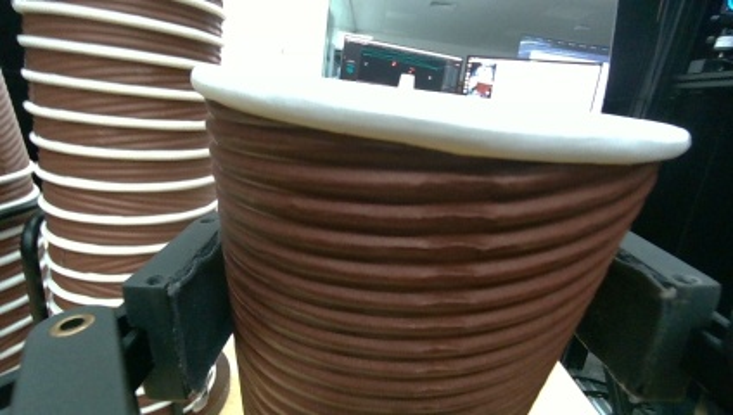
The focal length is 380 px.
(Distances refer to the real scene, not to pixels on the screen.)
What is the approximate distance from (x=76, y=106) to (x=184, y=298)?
14.8 centimetres

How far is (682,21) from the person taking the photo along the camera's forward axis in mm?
1017

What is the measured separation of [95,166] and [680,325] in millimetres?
208

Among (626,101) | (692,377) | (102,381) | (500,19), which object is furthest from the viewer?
(500,19)

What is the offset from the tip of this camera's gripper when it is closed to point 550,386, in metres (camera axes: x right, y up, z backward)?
(0.148, -0.145, -0.203)

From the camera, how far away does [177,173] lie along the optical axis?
183 millimetres

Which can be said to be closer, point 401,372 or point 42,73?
point 401,372

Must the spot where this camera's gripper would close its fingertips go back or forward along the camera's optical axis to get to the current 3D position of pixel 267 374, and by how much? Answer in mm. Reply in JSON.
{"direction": "back", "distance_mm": 46}

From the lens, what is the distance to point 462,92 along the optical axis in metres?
1.901

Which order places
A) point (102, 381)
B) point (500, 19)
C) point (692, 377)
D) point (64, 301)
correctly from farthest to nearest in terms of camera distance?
point (500, 19) → point (64, 301) → point (692, 377) → point (102, 381)

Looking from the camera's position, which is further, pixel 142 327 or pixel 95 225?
pixel 95 225

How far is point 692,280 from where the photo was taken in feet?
0.212

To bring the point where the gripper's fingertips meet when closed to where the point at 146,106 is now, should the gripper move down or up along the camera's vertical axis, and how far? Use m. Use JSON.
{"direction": "up", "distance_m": 0.052}

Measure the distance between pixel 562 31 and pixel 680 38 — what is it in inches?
157.61

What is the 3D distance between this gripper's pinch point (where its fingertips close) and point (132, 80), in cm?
13.6

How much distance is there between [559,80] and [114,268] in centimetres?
191.0

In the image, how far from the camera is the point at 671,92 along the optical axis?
3.467ft

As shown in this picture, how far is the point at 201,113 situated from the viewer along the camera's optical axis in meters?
0.185

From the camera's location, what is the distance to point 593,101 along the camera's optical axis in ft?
5.333

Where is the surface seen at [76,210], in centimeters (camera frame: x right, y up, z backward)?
(-13.3, -0.1, -17.2)

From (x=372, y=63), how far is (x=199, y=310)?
75.23 inches

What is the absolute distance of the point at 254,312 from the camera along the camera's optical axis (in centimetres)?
6.3

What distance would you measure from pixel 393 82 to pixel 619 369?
1.910 m

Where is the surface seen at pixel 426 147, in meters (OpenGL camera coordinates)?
(0.007, 0.007, -0.045)

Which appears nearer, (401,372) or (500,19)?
(401,372)

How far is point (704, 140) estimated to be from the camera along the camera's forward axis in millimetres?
963

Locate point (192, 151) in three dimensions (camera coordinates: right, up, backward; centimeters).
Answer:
(-8.5, 2.7, -18.5)
